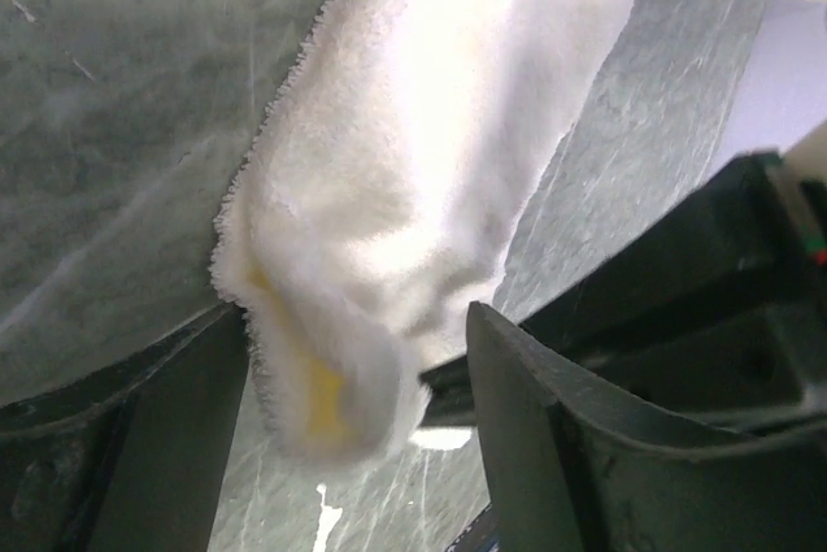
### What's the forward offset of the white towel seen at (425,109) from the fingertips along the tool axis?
0.063 meters.

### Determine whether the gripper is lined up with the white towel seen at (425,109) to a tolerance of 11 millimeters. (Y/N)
N.

